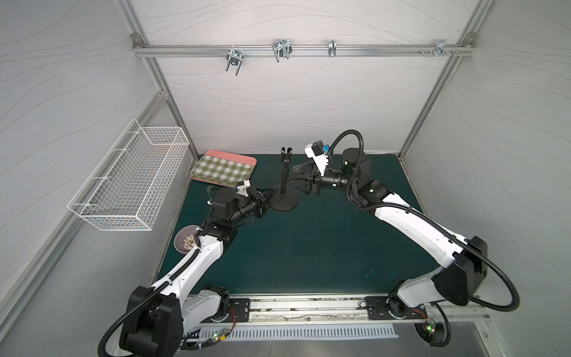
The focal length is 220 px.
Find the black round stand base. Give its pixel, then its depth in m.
(280, 203), 0.724 m
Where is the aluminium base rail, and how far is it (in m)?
(262, 311), 0.768 m
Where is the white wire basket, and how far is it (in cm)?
(130, 187), 70.4 cm
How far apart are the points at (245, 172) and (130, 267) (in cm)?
60.0
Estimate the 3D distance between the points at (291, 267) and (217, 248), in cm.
39.5
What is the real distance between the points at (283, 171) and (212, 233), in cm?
26.4
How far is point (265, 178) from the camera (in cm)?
114.0
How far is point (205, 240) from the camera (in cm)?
56.6
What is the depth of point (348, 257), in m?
0.883
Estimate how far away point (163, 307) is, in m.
0.398
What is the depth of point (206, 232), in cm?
59.5
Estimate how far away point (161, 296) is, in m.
0.425
